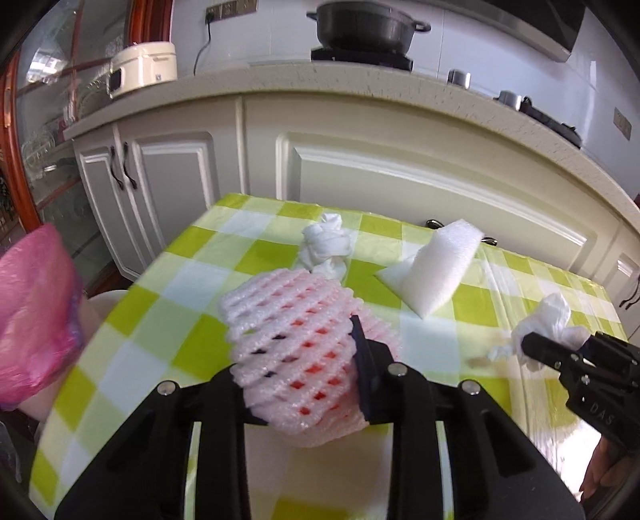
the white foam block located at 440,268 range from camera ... 6.8 in
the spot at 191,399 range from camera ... 2.7 in
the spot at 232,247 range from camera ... 10.6 in
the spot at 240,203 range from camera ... 13.6 in
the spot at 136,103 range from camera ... 11.9 in
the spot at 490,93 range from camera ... 21.2 in
